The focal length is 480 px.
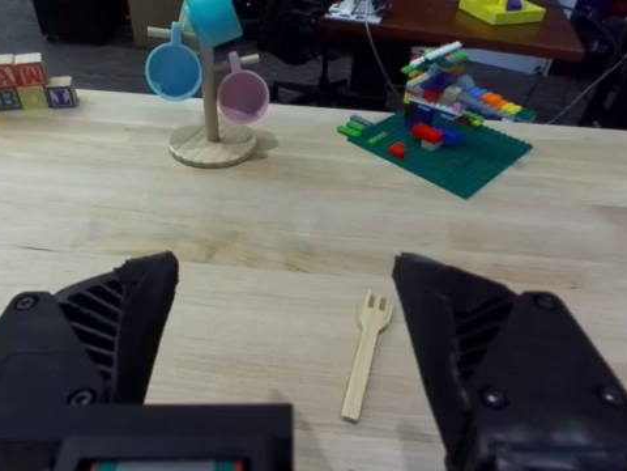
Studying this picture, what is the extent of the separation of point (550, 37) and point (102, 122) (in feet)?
3.802

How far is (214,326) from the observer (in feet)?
1.147

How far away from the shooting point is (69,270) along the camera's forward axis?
37.9cm

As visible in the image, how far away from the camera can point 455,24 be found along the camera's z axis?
129.7cm

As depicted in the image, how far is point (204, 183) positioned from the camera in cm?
48.4

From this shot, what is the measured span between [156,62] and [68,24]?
3177mm

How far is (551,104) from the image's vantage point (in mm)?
2763

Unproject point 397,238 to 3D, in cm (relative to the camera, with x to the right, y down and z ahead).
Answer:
(7.6, 0.3, 44.3)

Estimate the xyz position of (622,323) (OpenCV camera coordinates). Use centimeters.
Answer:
(24.0, 6.9, 38.7)

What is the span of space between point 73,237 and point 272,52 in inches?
70.04

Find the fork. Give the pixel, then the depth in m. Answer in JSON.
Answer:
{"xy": [365, 353], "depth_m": 0.337}

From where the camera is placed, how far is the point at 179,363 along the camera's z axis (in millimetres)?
324

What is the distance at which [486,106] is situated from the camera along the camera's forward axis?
522 millimetres

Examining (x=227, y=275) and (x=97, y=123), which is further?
(x=97, y=123)

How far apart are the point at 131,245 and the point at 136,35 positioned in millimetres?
3114

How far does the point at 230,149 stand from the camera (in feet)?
1.721

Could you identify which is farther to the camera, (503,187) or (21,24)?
(21,24)

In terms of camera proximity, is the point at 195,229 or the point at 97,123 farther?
the point at 97,123
